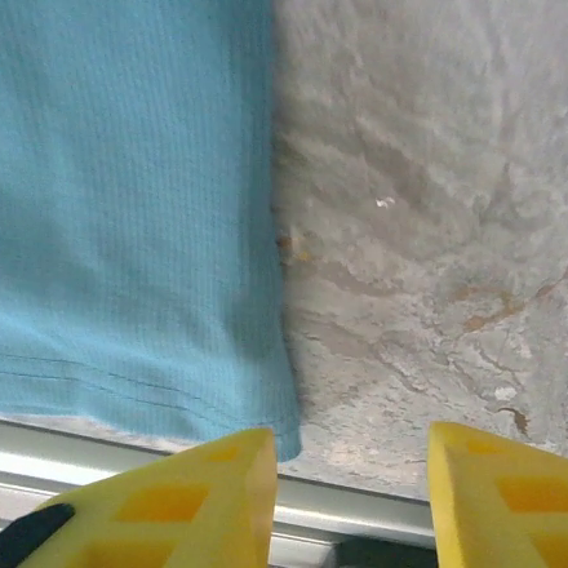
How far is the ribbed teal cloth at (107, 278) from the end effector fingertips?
Approximately 6.6 centimetres.
